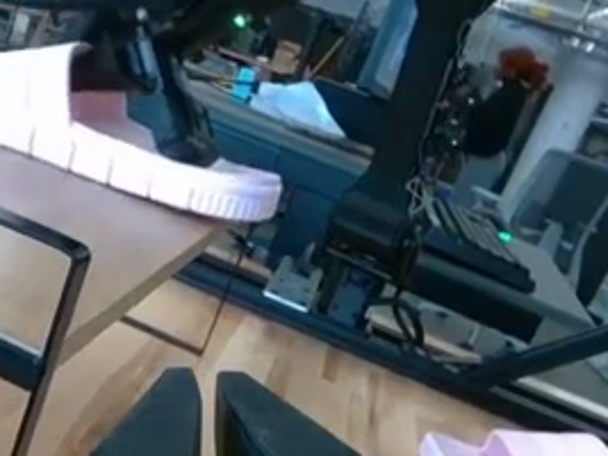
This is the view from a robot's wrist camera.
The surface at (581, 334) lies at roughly 771 millimeters from the camera.
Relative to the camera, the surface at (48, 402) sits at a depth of 428 millimeters.
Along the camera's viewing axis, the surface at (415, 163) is 698 millimeters out.
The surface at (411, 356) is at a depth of 746 millimeters.
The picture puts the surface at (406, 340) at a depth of 780 millimeters.
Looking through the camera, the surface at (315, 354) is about 690 millimeters away.
